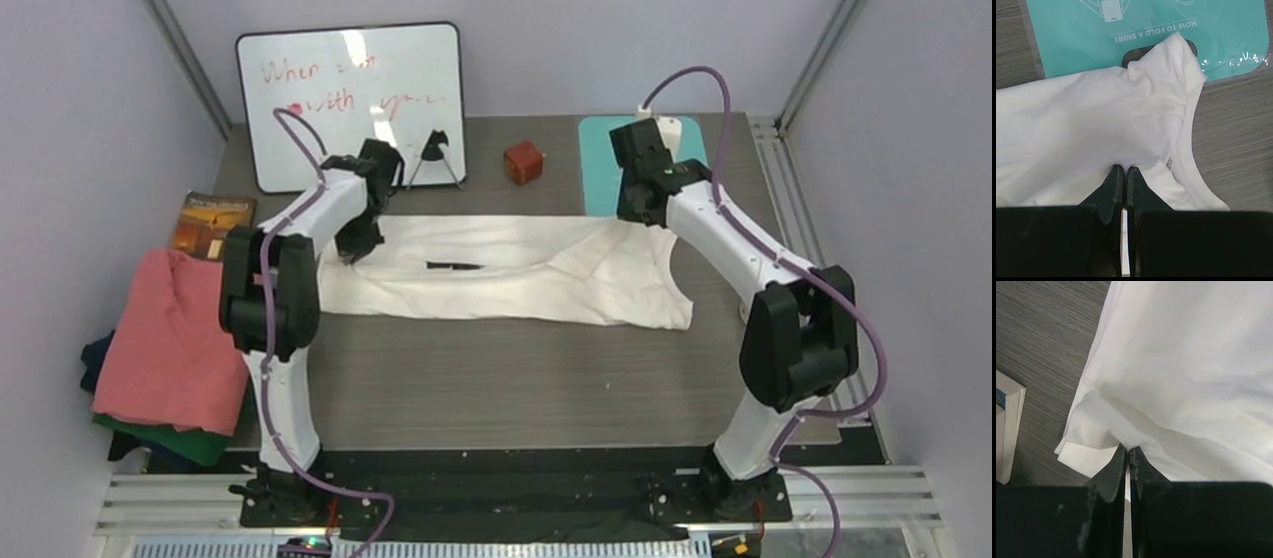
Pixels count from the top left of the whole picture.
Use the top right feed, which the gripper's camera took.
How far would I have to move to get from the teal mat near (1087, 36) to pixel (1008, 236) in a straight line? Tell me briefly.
About 26 cm.
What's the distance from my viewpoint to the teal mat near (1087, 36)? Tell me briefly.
I'd say 26 cm.
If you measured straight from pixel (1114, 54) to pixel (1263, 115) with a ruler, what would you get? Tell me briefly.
About 18 cm.
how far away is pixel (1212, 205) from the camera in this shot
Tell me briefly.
Pixel (1212, 205) sits about 29 cm away.
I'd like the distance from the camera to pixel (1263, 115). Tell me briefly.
Estimated at 29 cm.
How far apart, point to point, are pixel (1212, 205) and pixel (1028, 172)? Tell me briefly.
roughly 22 cm
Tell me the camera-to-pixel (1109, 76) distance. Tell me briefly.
I'd say 26 cm.
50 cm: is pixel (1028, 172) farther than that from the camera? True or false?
false
